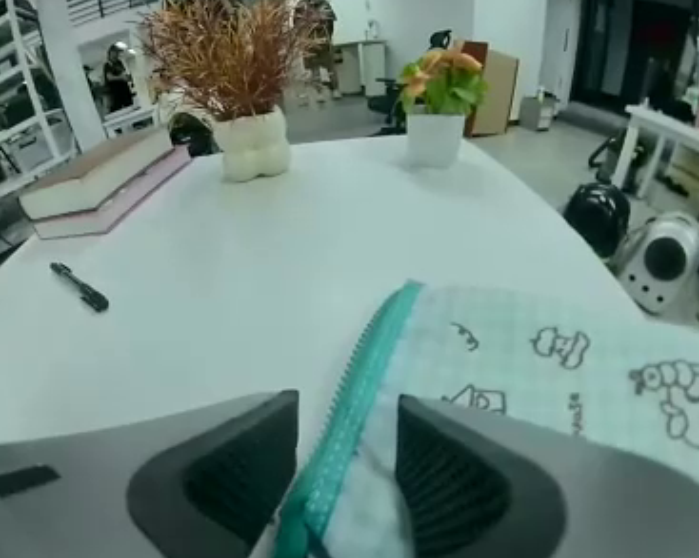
The picture puts the small flower pot @ (435,92) at a depth of 26.4 centimetres.
The spot at pixel (444,448) and the small flower pot @ (435,92) are 31.7 centimetres apart.
The spot at pixel (406,4) appears at a camera distance of 243.3 centimetres.
The Euclidean distance from the spot at pixel (132,305) to the spot at pixel (269,10) measures 30.4 centimetres.
